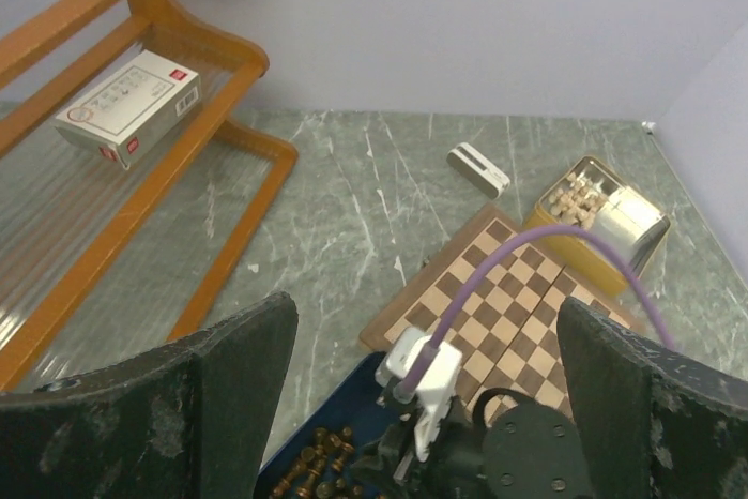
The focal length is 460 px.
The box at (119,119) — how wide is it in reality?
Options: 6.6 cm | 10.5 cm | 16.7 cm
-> 6.6 cm
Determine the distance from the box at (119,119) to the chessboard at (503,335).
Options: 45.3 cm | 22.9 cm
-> 45.3 cm
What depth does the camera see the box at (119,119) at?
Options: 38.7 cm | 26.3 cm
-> 38.7 cm
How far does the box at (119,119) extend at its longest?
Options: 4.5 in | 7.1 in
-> 4.5 in
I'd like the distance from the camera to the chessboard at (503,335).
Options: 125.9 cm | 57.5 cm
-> 57.5 cm
